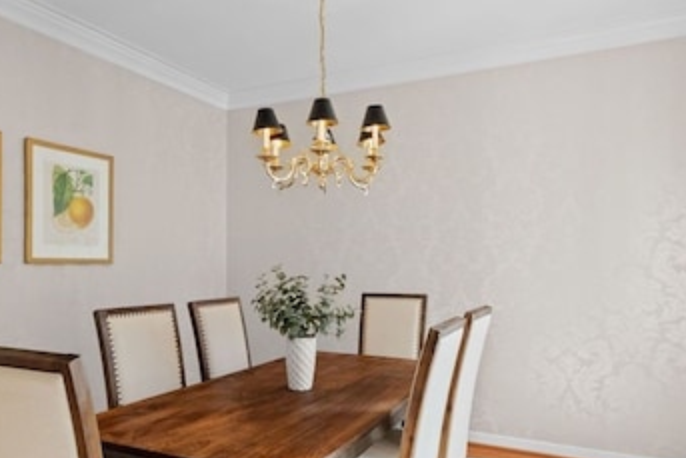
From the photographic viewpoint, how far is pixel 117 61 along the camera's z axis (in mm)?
3715

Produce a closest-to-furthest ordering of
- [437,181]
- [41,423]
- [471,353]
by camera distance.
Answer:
[41,423], [471,353], [437,181]

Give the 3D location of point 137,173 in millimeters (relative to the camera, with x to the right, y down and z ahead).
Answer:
(-1443, -382, 3869)

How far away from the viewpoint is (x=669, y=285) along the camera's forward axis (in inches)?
135

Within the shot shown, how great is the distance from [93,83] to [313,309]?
2.31m

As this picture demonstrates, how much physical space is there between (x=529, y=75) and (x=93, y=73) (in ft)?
9.19

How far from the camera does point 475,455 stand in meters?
3.63

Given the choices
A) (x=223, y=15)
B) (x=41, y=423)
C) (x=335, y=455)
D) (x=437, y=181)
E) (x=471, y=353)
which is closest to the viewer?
(x=41, y=423)

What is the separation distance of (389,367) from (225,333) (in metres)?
0.87

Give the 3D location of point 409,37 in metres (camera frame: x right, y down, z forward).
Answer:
(0.40, -1.21, 3.71)

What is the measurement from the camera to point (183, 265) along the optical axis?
4.27 meters

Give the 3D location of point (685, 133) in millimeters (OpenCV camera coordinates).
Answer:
(1950, -538, 3433)

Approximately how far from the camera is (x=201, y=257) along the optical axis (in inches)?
176

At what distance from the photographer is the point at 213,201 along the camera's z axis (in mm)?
4644

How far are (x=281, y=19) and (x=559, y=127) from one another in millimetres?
1864

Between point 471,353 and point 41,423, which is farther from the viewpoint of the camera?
point 471,353

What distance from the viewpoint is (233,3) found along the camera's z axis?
3191 mm

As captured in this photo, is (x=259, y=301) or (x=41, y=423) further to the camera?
(x=259, y=301)

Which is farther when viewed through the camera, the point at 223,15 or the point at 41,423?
the point at 223,15

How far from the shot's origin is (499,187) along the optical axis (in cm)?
388

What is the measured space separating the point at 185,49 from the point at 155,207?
1108mm

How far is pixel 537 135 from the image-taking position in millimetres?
3794

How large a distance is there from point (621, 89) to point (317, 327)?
2.53 meters
